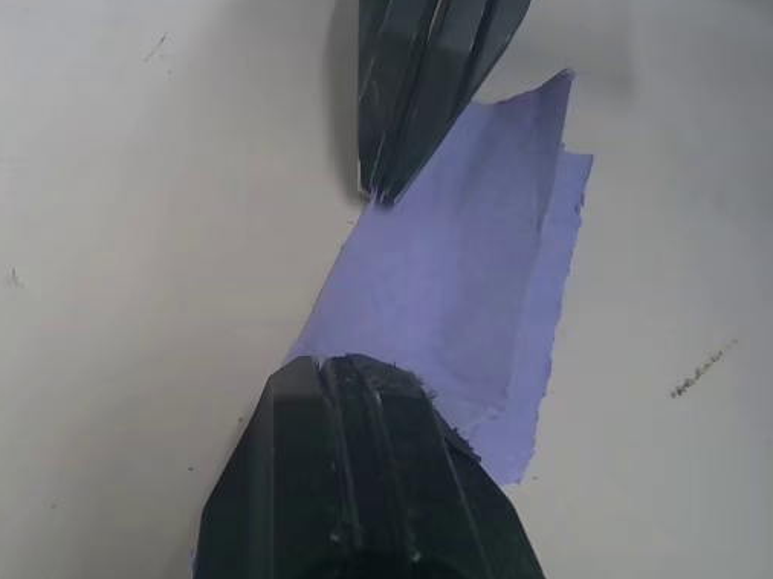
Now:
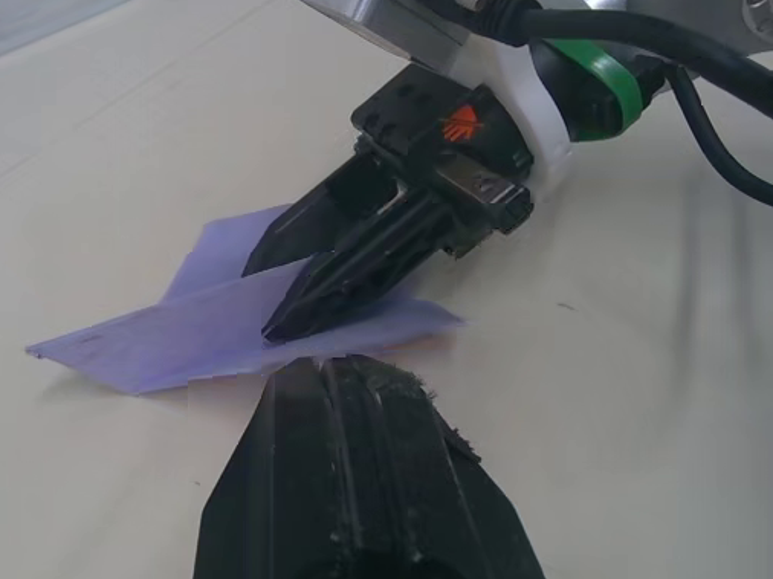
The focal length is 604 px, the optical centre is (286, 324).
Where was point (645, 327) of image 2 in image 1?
[576, 12]
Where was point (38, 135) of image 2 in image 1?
out of view
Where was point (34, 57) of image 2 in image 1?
out of view
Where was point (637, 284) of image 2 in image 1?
out of view
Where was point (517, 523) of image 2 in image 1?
on the gripper
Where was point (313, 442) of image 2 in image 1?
on the gripper
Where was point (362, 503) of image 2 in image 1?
on the gripper
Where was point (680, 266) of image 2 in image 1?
out of view
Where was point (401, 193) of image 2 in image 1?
moved
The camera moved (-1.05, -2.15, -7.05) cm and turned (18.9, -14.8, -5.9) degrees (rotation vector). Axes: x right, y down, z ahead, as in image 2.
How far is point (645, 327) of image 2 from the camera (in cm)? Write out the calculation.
Match in image 1: (576, 12)
Lens distortion: small
With the camera's turn undone = (576, 12) rotated by (-18.9, 14.8, 5.9) degrees = (778, 244)
Parallax in x = 778 - 645 = 133 px
Pixels from centre = 778 - 286 = 492 px
Depth = (focal length * move right - pixels from centre * move ahead) / parallax = (604 * (-1.05) - 492 * (-7.05)) / 133 = (-634.2 - (-3468.6)) / 133 = 2834.4 / 133 = 21.3 cm
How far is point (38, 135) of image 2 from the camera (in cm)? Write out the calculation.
Match in image 1: out of view, so can't triangulate
Depth: about 36.1 cm
